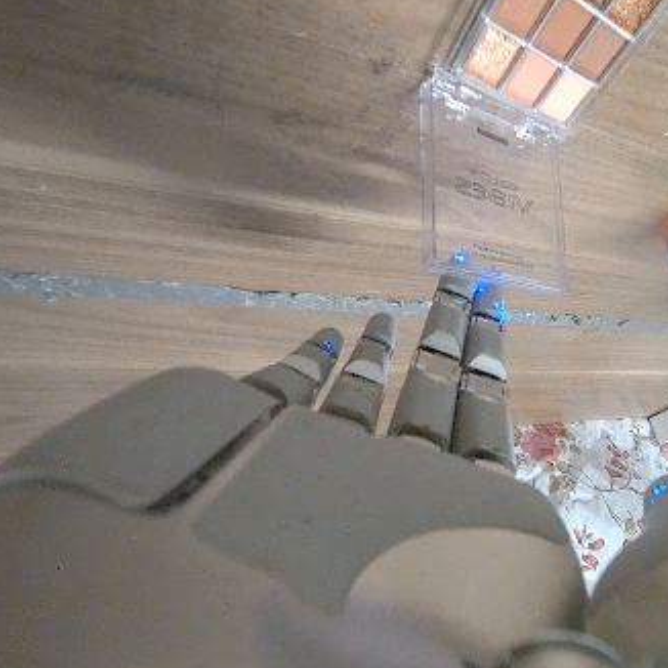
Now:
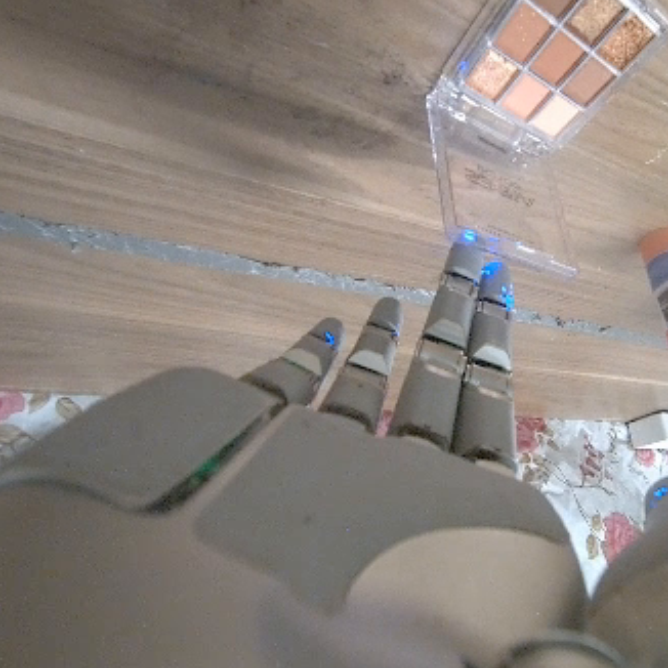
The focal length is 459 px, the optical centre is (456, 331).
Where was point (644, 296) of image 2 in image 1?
[665, 282]
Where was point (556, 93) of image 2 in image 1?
[564, 69]
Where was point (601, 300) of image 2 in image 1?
[618, 292]
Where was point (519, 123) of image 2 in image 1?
[524, 110]
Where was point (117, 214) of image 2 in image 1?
[92, 255]
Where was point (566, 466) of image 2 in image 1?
[592, 469]
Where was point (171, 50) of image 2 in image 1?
[127, 58]
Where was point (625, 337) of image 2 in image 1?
[645, 328]
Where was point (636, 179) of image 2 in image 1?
[653, 155]
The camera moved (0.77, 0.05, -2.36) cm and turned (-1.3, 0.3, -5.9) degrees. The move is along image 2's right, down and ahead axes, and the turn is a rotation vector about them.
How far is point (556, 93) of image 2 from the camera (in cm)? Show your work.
Match in image 1: (564, 69)
Lens distortion: small, but non-square pixels can throw off triangulation
Depth by eye ≈ 19.8 cm
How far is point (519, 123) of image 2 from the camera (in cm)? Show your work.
Match in image 1: (524, 110)
Lens distortion: small, but non-square pixels can throw off triangulation
Depth by eye ≈ 20.7 cm
